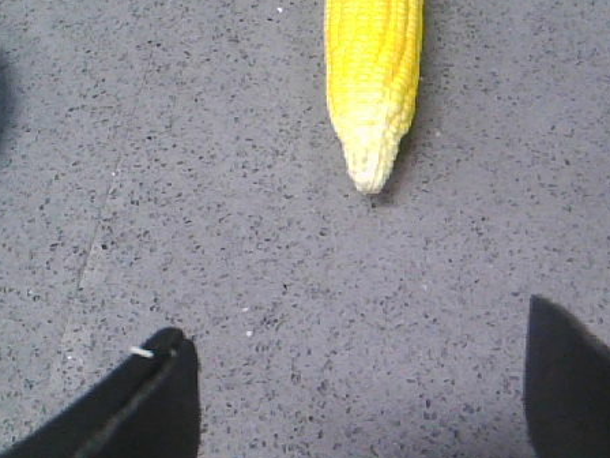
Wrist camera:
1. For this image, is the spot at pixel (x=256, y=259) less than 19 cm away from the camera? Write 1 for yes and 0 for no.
0
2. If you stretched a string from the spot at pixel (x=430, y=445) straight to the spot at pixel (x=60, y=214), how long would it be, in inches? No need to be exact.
about 8 in
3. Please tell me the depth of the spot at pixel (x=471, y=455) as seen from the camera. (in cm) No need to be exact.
about 25 cm
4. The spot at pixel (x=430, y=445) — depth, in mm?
about 257 mm
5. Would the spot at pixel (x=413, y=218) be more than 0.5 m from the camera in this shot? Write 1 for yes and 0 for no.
0
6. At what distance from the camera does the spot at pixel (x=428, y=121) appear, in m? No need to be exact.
about 0.33 m
